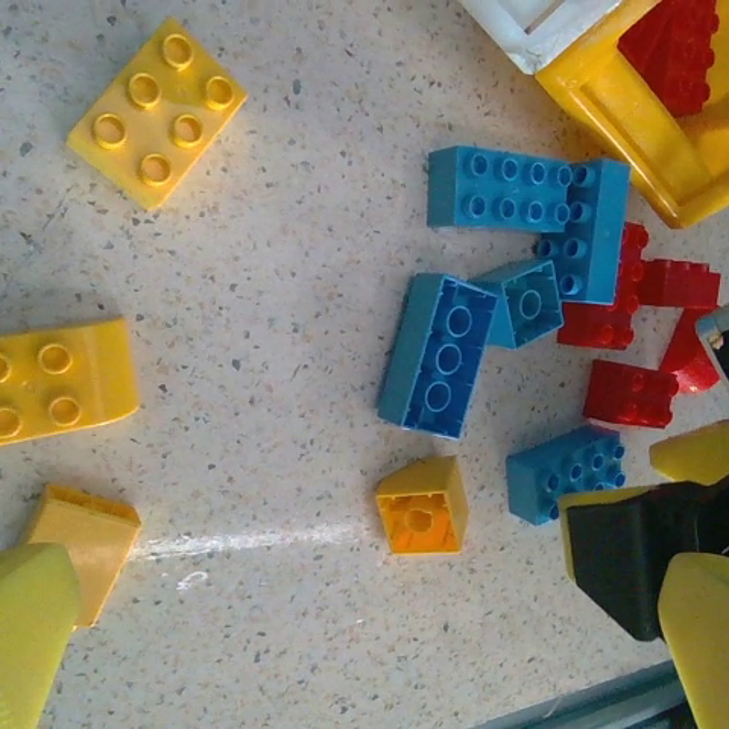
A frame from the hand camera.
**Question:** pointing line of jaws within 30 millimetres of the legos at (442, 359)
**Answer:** no

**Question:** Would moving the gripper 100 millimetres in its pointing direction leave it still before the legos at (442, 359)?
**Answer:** yes

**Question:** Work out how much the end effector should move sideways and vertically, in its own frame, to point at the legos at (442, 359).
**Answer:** right 31 millimetres / down 39 millimetres

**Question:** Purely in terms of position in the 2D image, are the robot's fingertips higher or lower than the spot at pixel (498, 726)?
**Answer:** higher

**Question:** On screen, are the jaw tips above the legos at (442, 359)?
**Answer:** no

